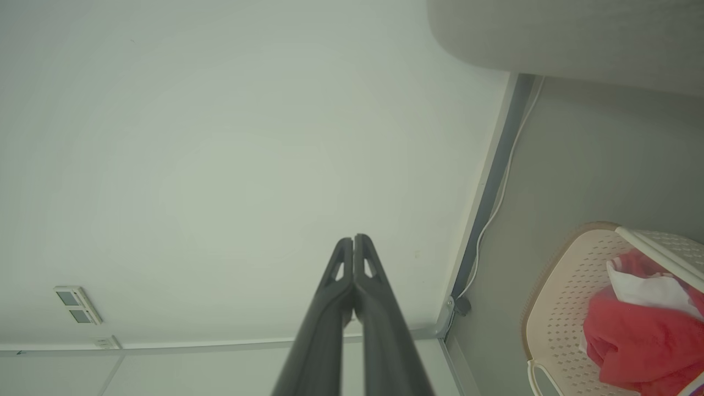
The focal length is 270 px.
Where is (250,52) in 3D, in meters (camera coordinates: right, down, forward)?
(-0.209, -0.351, 0.564)

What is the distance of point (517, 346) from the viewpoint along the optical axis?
0.720 metres

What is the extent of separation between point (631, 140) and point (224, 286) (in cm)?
105.4

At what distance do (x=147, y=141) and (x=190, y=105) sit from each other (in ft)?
0.461

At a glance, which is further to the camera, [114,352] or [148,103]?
[114,352]

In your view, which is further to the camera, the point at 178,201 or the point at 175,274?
the point at 175,274

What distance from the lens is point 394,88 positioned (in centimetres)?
63.8

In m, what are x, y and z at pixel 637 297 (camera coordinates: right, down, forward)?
(0.396, 0.108, 0.353)

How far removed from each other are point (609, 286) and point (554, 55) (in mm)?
429

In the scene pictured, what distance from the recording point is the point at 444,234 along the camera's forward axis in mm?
883

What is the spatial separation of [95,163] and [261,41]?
500 mm

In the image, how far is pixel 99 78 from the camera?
0.552 metres

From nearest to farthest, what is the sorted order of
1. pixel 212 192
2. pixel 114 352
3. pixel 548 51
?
1. pixel 548 51
2. pixel 212 192
3. pixel 114 352

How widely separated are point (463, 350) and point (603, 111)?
888 mm

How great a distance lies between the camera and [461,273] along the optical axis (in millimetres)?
969

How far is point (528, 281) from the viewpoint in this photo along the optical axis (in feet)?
2.250

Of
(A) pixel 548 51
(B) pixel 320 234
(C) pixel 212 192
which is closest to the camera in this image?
(A) pixel 548 51

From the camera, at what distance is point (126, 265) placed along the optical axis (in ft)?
2.621

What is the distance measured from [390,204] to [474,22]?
1.751 ft

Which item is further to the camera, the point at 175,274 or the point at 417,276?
the point at 417,276

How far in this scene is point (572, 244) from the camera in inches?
15.81

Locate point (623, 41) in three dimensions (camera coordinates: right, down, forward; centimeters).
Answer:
(17.4, -11.3, 16.1)

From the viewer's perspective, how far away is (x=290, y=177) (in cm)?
72.1
